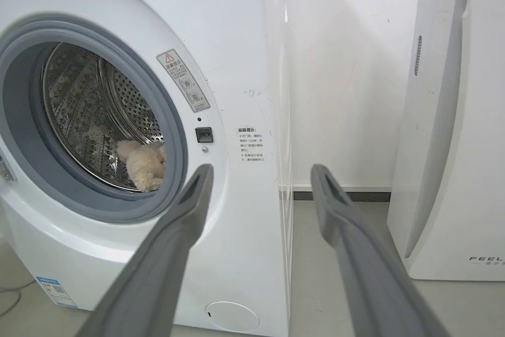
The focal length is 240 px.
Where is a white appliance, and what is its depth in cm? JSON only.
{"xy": [482, 210], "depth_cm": 47.7}
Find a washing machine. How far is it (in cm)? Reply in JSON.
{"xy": [31, 56], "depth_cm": 36.9}
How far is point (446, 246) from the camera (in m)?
0.541
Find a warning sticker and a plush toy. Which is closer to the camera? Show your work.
Warning sticker: pixel (169, 59), depth: about 30.2 cm
Plush toy: pixel (143, 158), depth: about 54.2 cm
Comparison: 30.2 < 54.2
Closer: warning sticker
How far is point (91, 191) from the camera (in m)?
0.497
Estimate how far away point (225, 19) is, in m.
0.255
